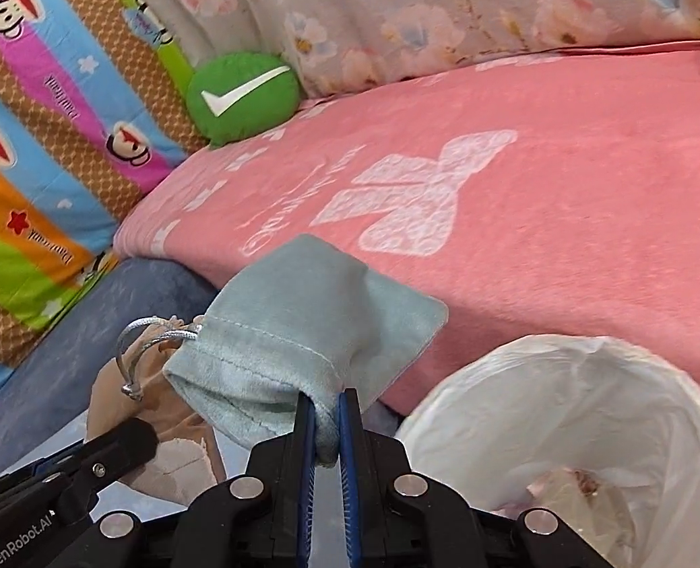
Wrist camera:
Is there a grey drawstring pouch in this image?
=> Yes
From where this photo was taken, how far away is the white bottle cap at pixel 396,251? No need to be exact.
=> Not in the image
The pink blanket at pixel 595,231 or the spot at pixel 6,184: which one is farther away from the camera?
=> The spot at pixel 6,184
